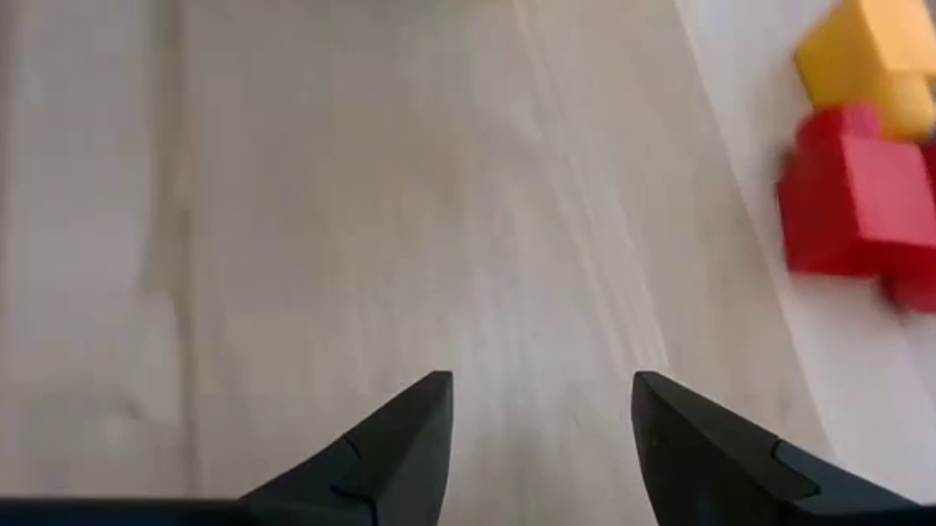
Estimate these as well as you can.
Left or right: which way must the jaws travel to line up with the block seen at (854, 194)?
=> right
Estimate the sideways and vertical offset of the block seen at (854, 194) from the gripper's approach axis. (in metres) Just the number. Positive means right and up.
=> (0.103, 0.029)
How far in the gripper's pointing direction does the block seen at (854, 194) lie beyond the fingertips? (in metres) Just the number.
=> 0.071
